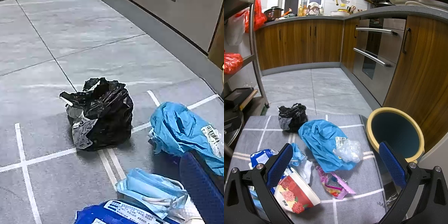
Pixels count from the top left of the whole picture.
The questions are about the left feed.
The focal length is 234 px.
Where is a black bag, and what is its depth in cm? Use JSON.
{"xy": [100, 116], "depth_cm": 30.7}
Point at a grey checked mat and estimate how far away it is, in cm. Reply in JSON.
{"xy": [26, 205], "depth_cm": 27.5}
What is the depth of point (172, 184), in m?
0.258
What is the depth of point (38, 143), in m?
0.346
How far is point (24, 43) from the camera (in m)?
0.960
